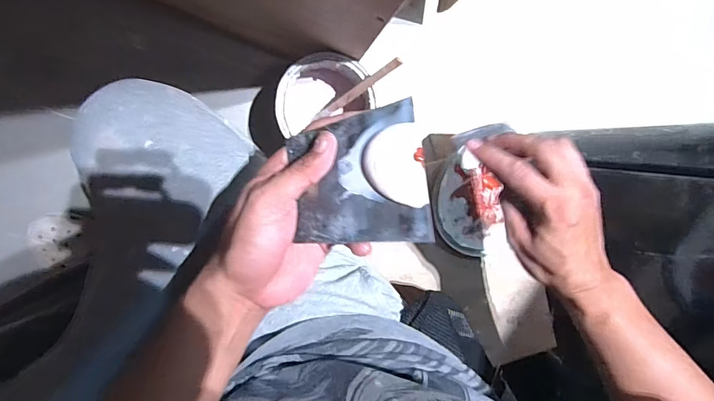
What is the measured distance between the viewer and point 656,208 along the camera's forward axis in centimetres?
52.9

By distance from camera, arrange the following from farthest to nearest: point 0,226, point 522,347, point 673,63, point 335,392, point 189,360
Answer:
point 673,63, point 0,226, point 522,347, point 335,392, point 189,360

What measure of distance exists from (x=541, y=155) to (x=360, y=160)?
0.167 metres

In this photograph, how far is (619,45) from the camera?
108.9 centimetres

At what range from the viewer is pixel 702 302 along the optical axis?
25.07 inches

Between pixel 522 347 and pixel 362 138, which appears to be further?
pixel 522 347

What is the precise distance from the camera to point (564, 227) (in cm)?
34.2

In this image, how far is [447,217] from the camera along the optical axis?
0.559 meters

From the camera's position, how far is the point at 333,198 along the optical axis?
29.3 centimetres

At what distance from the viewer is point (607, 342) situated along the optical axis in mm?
353

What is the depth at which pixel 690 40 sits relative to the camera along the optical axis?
1.041m

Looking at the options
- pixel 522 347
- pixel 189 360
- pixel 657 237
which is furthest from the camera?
pixel 522 347

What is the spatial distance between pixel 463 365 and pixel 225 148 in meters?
0.313

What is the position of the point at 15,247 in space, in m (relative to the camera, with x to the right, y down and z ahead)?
(-0.682, 0.092, 0.839)

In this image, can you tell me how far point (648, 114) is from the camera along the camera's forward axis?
1.145 metres

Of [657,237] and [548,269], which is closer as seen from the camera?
[548,269]

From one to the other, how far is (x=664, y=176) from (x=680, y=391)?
28.7cm

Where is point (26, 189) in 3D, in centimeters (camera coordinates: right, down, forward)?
(-66.0, -2.4, 83.0)

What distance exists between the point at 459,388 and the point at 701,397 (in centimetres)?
17.7

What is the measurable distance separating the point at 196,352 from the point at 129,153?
0.185m

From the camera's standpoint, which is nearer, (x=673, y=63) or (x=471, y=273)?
(x=471, y=273)

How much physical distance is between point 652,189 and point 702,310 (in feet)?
0.835

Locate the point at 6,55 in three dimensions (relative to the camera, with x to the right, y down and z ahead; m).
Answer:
(-0.723, -0.301, 0.839)
